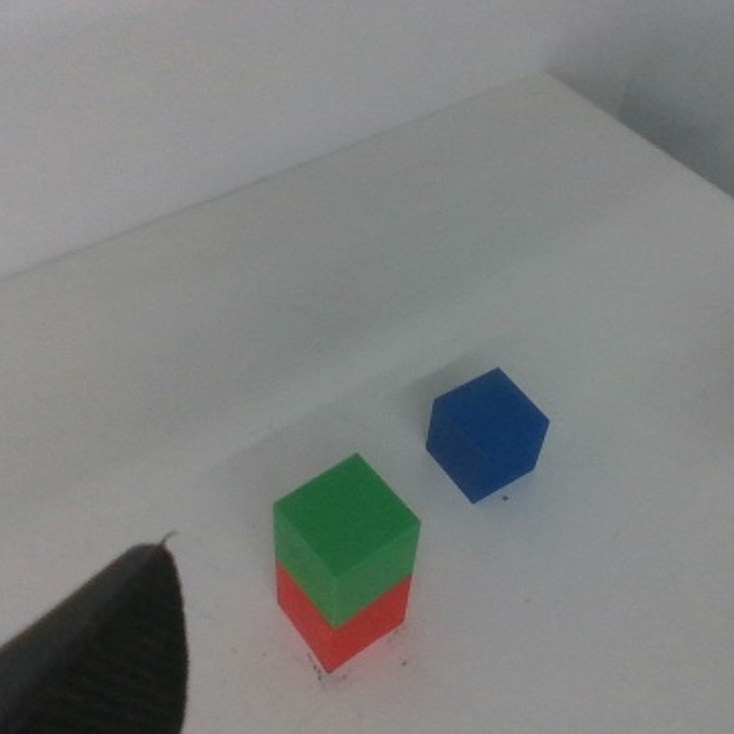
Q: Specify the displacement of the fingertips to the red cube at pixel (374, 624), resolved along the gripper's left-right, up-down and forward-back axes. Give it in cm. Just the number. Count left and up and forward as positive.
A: [+3.5, -22.7, +29.2]
